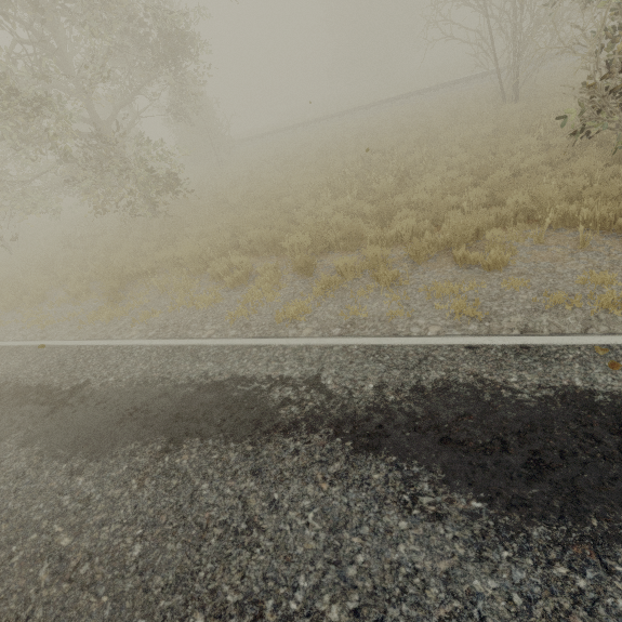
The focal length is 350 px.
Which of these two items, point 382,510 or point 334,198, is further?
point 334,198

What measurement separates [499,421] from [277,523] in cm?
228

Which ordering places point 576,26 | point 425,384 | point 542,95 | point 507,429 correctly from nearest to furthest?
point 507,429 < point 425,384 < point 576,26 < point 542,95

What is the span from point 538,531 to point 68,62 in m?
18.7

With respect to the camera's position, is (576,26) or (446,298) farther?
(576,26)

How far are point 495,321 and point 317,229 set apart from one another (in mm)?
4966

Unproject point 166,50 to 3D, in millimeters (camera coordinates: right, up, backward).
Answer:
(-4991, 8979, -12301)

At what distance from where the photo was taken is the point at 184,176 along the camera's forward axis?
977 inches

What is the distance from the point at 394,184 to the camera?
33.4ft

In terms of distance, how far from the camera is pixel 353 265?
6.66 meters

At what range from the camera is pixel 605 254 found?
5.37 m

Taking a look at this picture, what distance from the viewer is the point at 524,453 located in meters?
2.96

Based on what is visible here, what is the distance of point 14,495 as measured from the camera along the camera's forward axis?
4084mm

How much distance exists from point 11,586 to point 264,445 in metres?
2.57

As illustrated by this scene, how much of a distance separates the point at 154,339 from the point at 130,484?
334 cm

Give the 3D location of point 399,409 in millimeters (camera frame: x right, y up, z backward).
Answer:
(966, -1072, -3715)

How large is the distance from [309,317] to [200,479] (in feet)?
10.5

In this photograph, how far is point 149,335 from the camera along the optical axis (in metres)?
7.03

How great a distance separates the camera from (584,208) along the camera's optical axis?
6432 mm

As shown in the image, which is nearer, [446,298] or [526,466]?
[526,466]

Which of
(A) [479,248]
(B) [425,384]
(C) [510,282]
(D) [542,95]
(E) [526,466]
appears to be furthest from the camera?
(D) [542,95]

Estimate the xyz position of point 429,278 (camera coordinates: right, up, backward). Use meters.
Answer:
(2.11, 0.57, -6.13)

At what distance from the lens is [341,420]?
3.79 m
